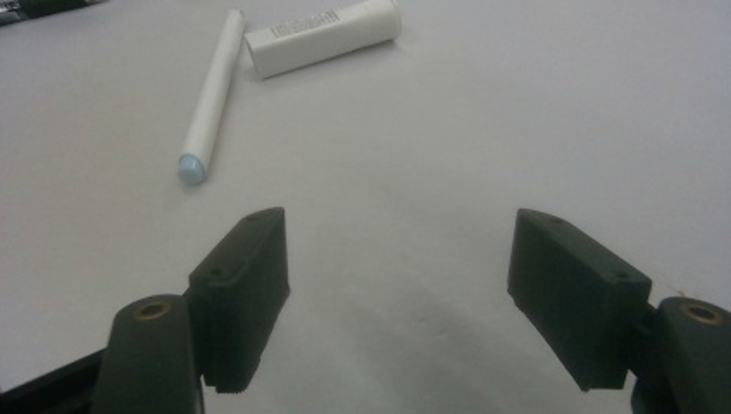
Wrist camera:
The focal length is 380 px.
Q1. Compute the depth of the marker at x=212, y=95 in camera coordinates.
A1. It's roughly 0.190m from the lens.

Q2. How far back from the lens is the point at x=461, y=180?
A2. Roughly 0.166m from the viewpoint.

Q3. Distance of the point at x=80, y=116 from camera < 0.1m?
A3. no

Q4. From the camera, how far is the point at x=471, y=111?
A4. Roughly 0.194m from the viewpoint.

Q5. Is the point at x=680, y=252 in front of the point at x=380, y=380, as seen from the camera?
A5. no

